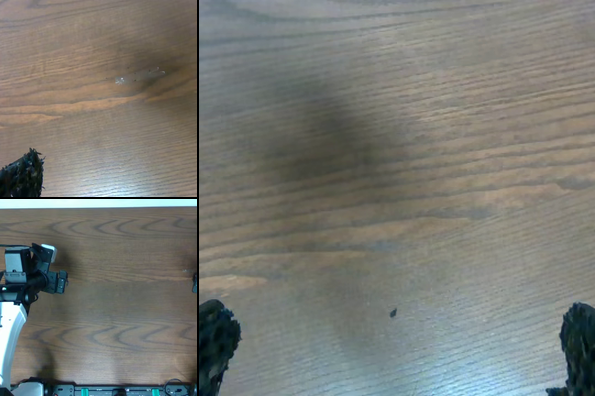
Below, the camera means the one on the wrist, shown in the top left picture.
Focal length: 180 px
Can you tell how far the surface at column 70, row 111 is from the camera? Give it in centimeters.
31cm
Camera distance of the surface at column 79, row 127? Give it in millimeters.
295mm
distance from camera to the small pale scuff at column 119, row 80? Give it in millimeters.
296mm
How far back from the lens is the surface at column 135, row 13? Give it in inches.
13in
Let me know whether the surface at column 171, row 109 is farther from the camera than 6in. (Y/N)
Y
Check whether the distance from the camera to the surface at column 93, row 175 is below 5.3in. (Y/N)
N
